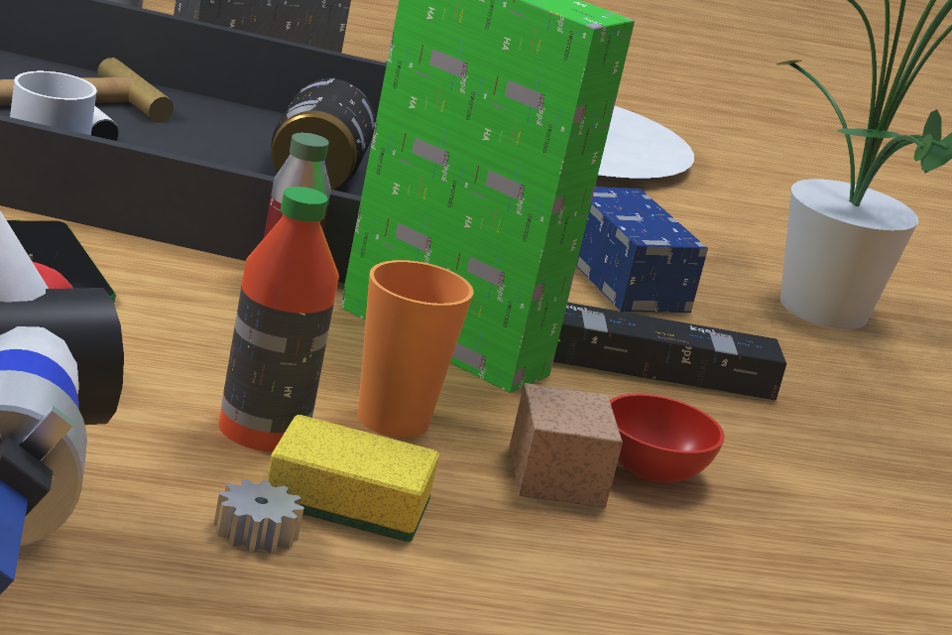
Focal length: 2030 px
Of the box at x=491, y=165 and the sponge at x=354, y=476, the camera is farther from the box.
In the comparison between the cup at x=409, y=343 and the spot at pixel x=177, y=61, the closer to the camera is the cup at x=409, y=343.
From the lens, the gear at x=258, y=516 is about 1.3 meters away.
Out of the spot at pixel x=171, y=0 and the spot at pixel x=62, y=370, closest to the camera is the spot at pixel x=62, y=370.
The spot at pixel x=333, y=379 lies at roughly 1.5 meters from the camera.
